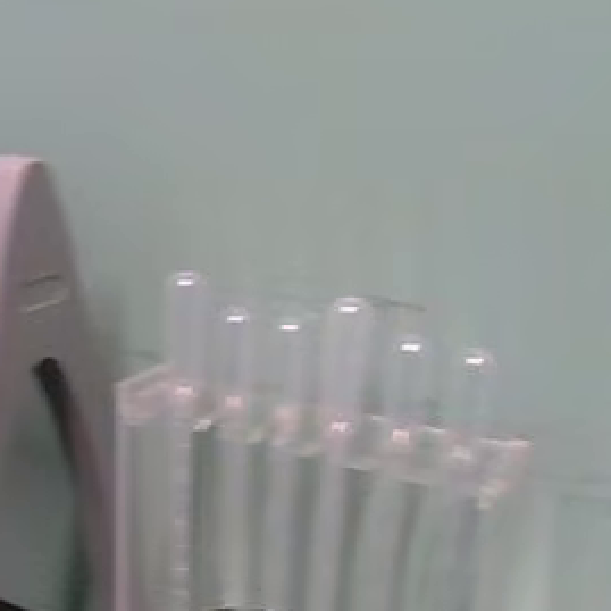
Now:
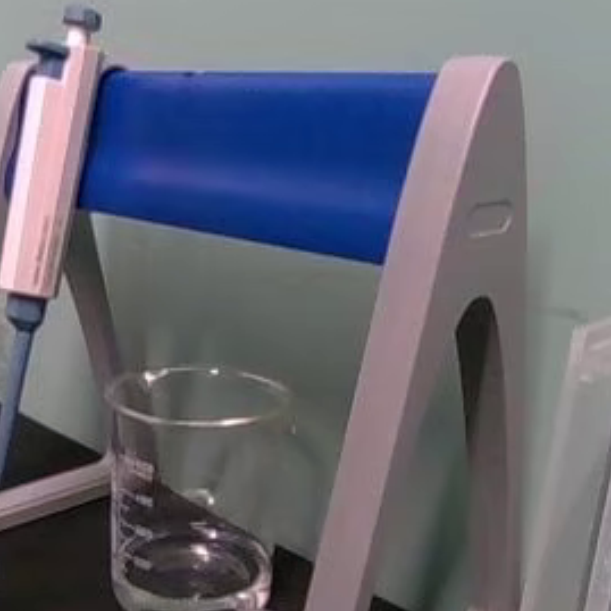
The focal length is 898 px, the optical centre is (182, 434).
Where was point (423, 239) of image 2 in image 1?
out of view
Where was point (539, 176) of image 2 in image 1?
[107, 238]
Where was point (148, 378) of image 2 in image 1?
out of view
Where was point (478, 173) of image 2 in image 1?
[20, 257]
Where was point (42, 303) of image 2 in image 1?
out of view
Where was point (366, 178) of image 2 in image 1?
out of view
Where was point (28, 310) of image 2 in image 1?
out of view
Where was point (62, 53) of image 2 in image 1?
out of view
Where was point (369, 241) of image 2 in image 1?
out of view
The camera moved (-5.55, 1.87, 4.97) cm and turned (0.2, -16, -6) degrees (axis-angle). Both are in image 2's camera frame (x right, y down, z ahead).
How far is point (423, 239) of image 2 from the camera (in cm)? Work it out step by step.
Match in image 1: out of view, so can't triangulate
Depth ≈ 29.6 cm
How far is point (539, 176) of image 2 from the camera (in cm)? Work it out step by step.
Match in image 1: (107, 238)
Lens distortion: small
Without the rotation = (107, 238) rotated by (-0.2, 16, 6) degrees = (381, 244)
Shift in x = 381 - 539 = -158 px
Pixels from centre = 381 - 182 = 199 px
Depth = (focal length * move right - pixels from centre * move ahead) / shift = (898 * (-5.55) - 199 * 4.97) / (-158) = (-4983.9 - 989.03) / (-158) = -5972.93 / (-158) = 37.8 cm
